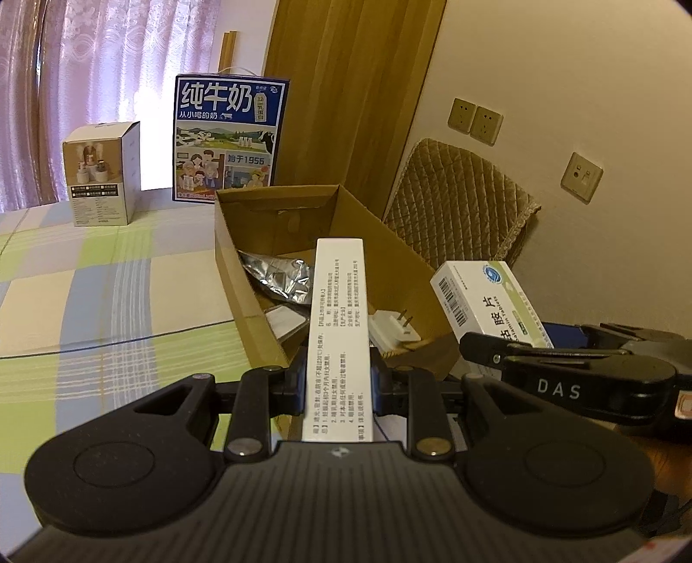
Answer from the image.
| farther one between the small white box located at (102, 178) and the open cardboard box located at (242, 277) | the small white box |
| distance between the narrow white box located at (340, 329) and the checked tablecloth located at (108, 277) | 46 cm |
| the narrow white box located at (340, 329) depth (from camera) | 13 cm |
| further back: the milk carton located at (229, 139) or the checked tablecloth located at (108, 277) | the milk carton |
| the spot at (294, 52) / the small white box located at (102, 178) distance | 50 cm |
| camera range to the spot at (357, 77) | 74 cm |
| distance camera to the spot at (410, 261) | 41 cm |
